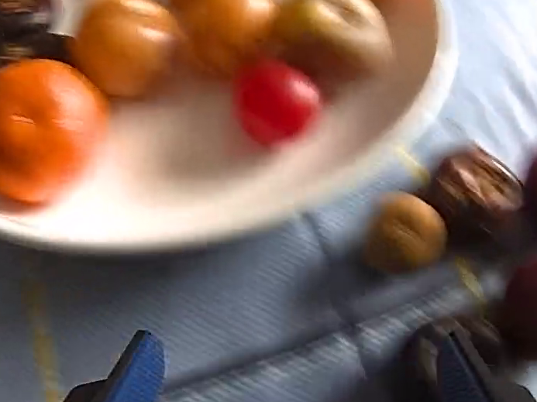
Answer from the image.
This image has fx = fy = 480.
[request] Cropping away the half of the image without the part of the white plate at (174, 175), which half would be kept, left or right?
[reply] Left.
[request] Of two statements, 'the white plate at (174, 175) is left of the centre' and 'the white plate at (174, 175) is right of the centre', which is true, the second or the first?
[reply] The first.
